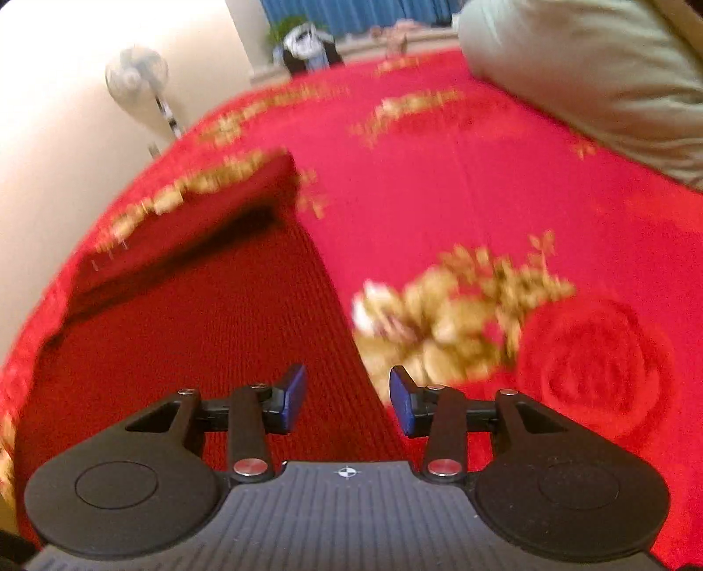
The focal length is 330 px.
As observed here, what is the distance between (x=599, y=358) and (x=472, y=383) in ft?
0.354

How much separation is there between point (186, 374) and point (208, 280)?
12.2cm

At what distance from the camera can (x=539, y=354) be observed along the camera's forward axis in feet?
0.709

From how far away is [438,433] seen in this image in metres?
0.070

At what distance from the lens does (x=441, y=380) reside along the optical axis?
22.7 centimetres

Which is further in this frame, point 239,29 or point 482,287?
point 239,29

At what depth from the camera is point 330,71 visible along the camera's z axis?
3.926 feet

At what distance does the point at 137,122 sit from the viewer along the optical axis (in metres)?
1.709

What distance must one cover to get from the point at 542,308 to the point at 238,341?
0.267 m

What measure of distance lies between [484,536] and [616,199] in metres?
0.451

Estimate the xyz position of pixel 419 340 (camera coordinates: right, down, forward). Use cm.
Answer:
(5.7, 3.6, 25.4)

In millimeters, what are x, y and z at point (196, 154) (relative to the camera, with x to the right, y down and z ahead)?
(-444, -413, 836)

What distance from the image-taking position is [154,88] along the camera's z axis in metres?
1.526

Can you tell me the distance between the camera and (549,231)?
29.8cm

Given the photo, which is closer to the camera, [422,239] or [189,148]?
[422,239]

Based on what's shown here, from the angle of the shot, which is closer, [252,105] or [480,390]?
[480,390]

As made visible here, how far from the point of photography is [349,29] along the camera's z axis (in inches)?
75.84

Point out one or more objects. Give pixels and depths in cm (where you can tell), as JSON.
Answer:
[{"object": "pale green pillow", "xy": [593, 75]}, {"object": "standing fan", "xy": [141, 84], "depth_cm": 143.5}]
